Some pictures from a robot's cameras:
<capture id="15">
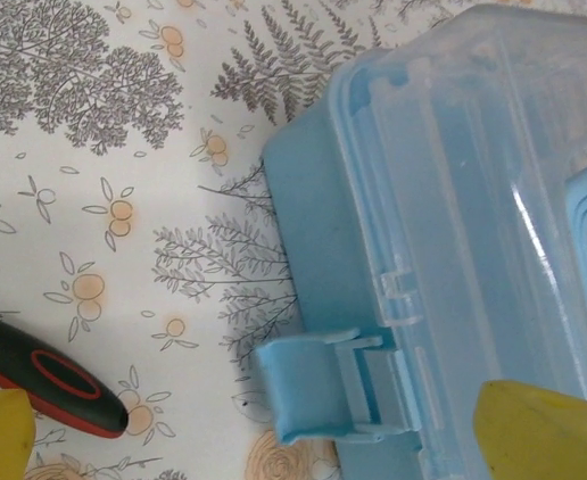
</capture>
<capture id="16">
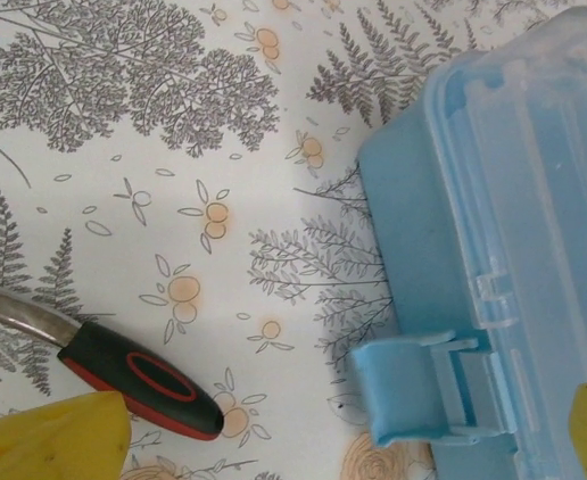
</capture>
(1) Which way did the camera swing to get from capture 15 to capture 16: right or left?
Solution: left
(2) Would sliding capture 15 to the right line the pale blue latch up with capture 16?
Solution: yes
